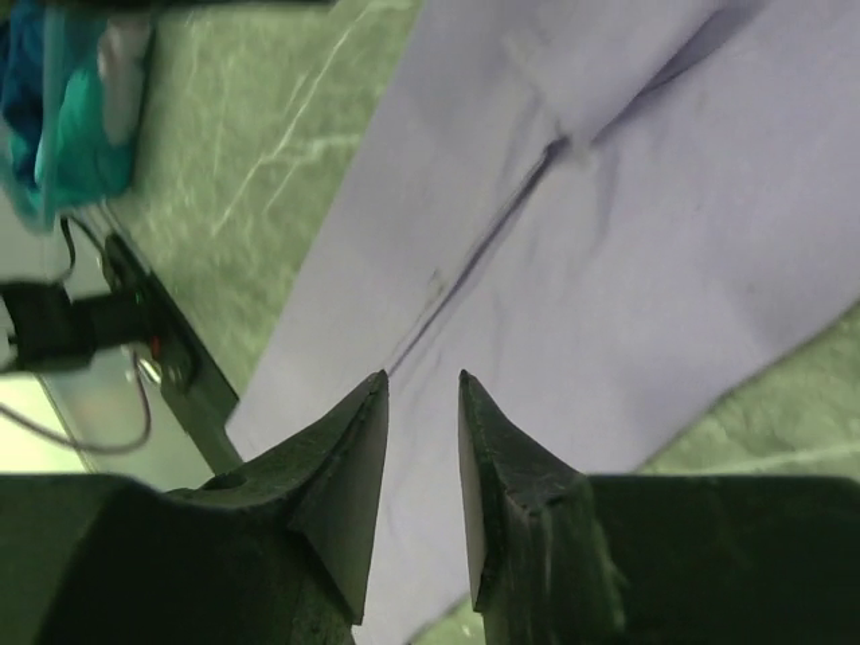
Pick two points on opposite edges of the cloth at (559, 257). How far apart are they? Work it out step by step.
Real span ≈ 23.1 cm
Edges: (406, 54), (685, 424)
Span in the image = √((685 − 406)² + (424 − 54)²) = 463 px
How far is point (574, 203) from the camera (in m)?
0.241
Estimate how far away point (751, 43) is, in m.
0.185
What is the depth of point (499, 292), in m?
0.279
